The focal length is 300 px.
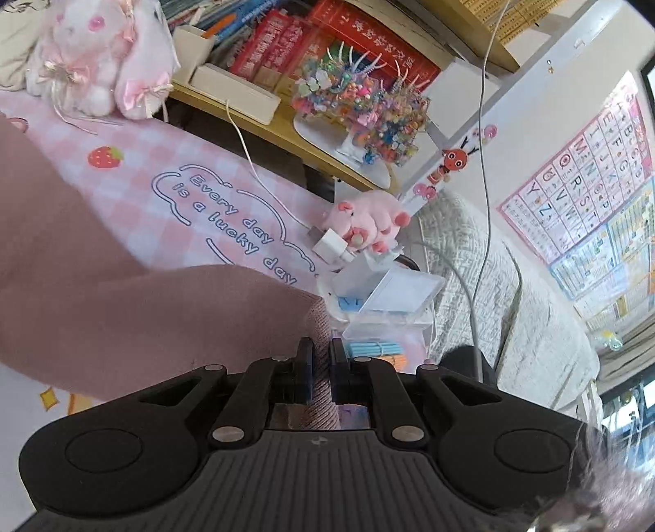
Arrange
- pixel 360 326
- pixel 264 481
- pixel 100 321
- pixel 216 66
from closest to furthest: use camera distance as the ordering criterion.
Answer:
pixel 264 481
pixel 100 321
pixel 360 326
pixel 216 66

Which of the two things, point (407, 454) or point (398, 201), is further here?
point (398, 201)

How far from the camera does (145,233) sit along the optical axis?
0.235 meters

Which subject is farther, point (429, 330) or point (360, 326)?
point (429, 330)

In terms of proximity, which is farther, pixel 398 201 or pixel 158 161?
pixel 398 201

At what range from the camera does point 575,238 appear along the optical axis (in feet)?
2.979

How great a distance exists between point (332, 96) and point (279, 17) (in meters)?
0.140

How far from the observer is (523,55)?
0.274 metres

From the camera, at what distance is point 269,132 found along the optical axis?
374 millimetres

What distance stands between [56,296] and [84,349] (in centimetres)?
4.2

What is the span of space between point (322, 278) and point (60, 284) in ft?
0.729

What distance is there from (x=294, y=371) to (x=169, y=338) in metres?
0.104

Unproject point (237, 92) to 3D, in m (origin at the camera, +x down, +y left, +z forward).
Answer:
(-0.240, 0.106, 0.348)

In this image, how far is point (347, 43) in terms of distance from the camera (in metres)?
0.341

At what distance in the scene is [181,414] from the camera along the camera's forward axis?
6.1 cm

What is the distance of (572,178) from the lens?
0.714m

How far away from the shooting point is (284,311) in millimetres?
168

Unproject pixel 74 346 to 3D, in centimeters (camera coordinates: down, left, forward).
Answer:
(4.4, 14.6, 13.8)

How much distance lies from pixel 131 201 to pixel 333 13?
354 mm

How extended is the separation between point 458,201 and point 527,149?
0.997 feet

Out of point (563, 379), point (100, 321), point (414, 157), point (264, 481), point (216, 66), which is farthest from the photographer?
point (563, 379)

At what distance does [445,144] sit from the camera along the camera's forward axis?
37.9cm

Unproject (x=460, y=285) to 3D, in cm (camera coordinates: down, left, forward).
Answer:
(3.0, -33.9, 66.7)
